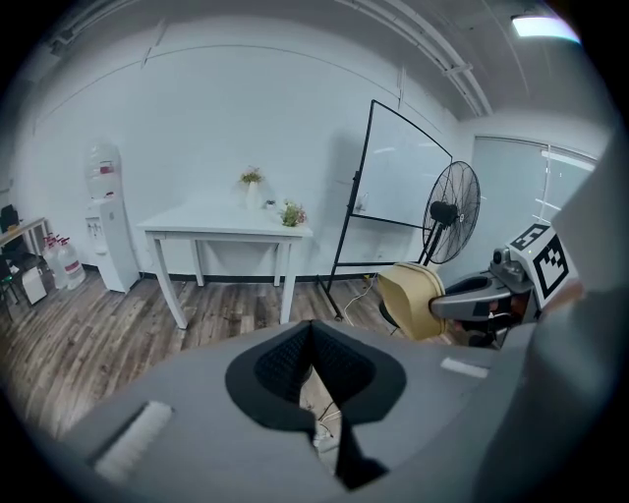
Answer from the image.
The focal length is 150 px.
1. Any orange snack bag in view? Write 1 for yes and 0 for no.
0
